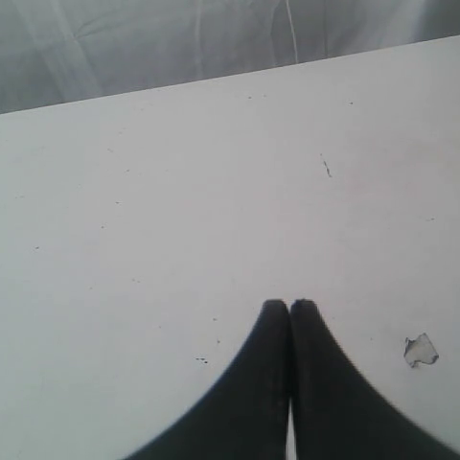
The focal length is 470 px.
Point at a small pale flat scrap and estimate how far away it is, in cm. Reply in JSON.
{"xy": [420, 352], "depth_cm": 29.3}
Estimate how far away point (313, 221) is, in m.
0.399
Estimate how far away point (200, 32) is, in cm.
72.2
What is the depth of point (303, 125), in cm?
53.0
